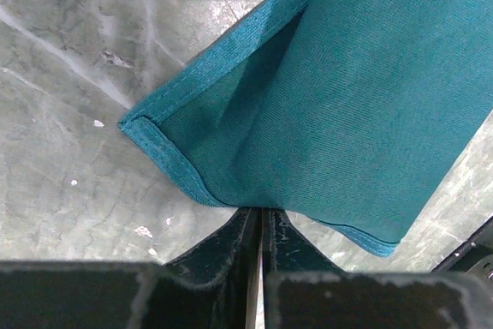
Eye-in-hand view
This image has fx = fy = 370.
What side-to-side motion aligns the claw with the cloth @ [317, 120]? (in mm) Right 18 mm
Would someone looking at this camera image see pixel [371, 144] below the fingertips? No
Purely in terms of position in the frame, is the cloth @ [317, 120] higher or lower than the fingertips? Higher
